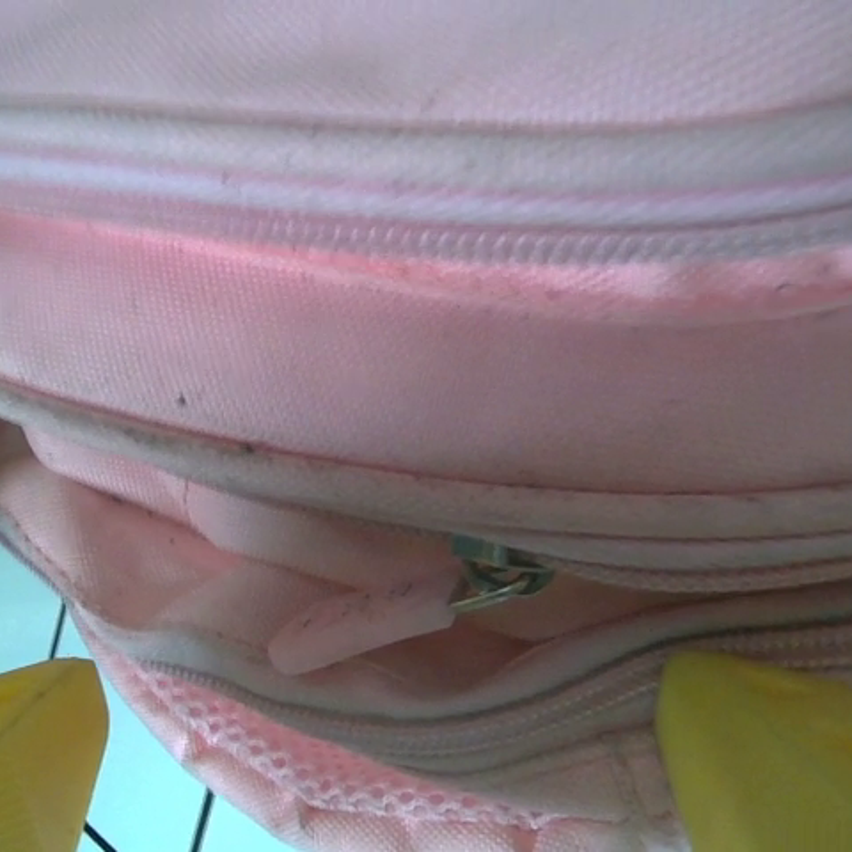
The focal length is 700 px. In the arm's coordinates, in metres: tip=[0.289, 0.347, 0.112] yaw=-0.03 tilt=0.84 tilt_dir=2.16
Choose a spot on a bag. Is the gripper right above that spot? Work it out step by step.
Bag: at (368, 323)
Where the gripper would land: (396, 687)
Error right in the picture ~ 0.011 m, ignoring height (the point only appears left of the landing spot because of the viewpoint)
Error up in the picture ~ 0.044 m
Picture right, in the arm's axes = (cos(yaw), sin(yaw)) = (cos(-0.03), sin(-0.03)) = (1.000, -0.030)
Picture up, in the arm's axes = (-sin(yaw), cos(yaw)) = (0.030, 1.000)
Move = error right * picture right + error up * picture up = 0.011 * (1.000, -0.030) + 0.044 * (0.030, 1.000) = (0.012, 0.044) m
Goal = tip + move = (0.289, 0.347) + (0.012, 0.044) = (0.301, 0.391) m
Length of the move = sqrt(0.012**2 + 0.044**2) = 0.046 m
Lined up (within 0.02 m)? 0.046 >= 0.02, so no
